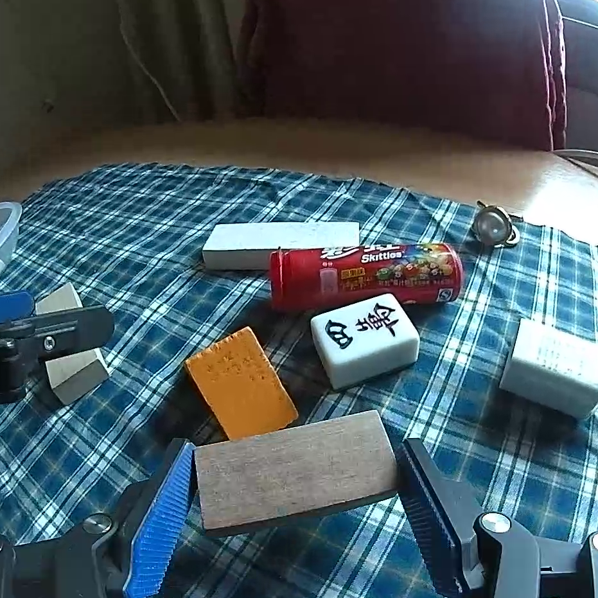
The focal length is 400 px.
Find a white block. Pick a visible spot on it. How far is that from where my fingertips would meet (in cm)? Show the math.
Where the fingertips would meet: at (303, 451), depth ≈ 12.9 cm
White block: at (281, 237), depth ≈ 22.2 cm
Forward = object depth - fingertip depth = 22.2 - 12.9 = 9.3 cm
Right of the fingertips ≈ -1.2 cm
Down from the fingertips ≈ -9.7 cm
Straight-line distance = sqrt(forward^2 + right^2 + down^2) = sqrt(9.3^2 + (-1.2)^2 + (-9.7)^2) = 13.5 cm
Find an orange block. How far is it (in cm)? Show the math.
Position in the image: (243, 381)
Opposite edges: (208, 409), (276, 370)
Span in the image = sqrt((276 - 208)^2 + (409 - 370)^2) = 78 px
True span ≈ 3.1 cm
Distance from the camera = focal length * true span / span in the image = 400 * 3.1 / 78 = 15.9 cm
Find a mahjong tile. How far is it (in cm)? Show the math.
Position in the image: (365, 346)
Opposite edges: (320, 356), (412, 322)
Span in the image = sqrt((412 - 320)^2 + (356 - 322)^2) = 98 px
True span ≈ 4.1 cm
Distance from the camera = focal length * true span / span in the image = 400 * 4.1 / 98 = 16.7 cm
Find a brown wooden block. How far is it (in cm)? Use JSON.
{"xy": [293, 480], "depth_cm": 10.6}
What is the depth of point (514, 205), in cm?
25.7
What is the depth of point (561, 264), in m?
0.204
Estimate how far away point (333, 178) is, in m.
0.300
